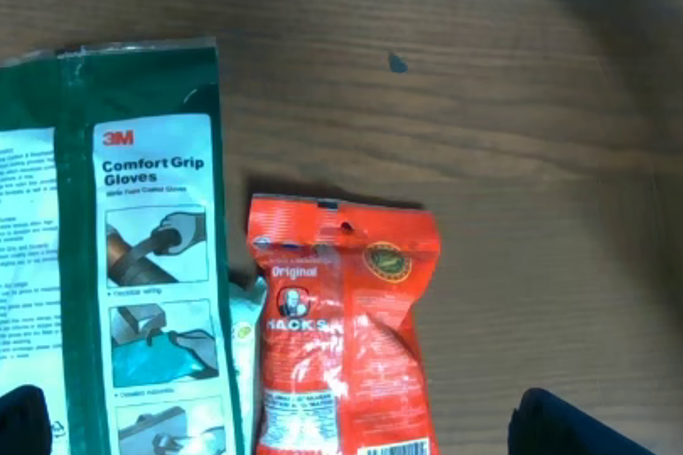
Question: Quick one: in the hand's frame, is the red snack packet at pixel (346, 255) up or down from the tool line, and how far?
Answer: Down 75 millimetres

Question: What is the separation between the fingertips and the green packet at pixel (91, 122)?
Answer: 227 millimetres

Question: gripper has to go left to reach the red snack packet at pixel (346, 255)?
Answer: No

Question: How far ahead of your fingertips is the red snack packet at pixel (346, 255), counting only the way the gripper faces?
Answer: 193 millimetres

